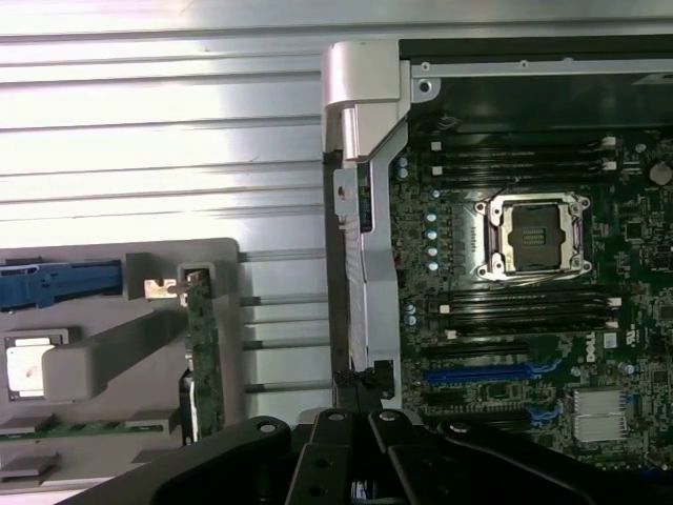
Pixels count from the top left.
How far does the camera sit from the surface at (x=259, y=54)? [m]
~0.362 meters

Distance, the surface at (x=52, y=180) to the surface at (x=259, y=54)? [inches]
~8.5 inches

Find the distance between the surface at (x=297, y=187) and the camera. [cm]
~36.9 centimeters

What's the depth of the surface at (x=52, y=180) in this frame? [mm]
~364 millimeters

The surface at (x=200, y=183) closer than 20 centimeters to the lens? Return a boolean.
False

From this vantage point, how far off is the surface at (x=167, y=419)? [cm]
~34.5 centimeters

